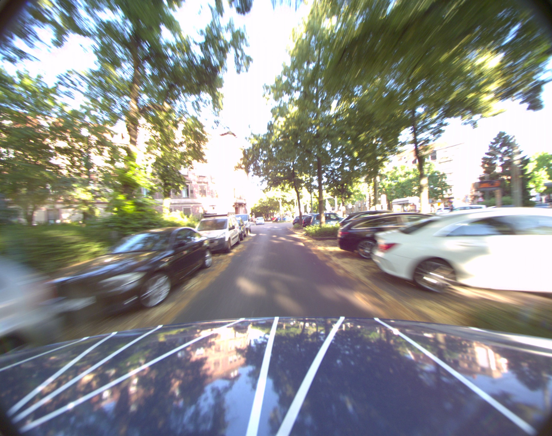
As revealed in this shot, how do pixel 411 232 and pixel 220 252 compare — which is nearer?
pixel 411 232

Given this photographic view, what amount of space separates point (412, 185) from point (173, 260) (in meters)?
59.7

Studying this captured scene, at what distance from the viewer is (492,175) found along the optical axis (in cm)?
3381

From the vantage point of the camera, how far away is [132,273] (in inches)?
131

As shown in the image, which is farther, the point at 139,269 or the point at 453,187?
the point at 453,187

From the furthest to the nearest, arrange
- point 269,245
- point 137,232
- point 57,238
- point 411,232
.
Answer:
1. point 269,245
2. point 137,232
3. point 57,238
4. point 411,232

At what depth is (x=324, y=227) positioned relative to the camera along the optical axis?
486 inches

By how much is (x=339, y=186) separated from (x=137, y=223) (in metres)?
19.2

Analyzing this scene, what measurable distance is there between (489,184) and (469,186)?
5475 centimetres

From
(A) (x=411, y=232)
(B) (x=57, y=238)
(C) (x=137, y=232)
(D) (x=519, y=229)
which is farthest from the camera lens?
(C) (x=137, y=232)

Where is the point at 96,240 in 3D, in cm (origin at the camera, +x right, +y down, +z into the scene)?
(-608, 67, 652)

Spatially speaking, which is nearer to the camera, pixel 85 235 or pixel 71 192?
pixel 85 235

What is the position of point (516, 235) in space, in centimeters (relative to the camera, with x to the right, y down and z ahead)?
(368, 24, 298)

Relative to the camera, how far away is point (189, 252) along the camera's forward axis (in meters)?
5.08

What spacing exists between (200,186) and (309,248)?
30533 millimetres

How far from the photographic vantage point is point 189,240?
5507 millimetres

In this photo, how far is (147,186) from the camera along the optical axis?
384 inches

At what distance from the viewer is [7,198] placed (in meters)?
12.5

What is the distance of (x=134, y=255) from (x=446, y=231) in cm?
610

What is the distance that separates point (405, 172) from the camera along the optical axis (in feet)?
182

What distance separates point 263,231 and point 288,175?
745 centimetres

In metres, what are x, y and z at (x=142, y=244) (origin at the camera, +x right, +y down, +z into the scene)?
(-3.12, 0.57, 4.48)

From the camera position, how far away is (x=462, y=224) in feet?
11.1
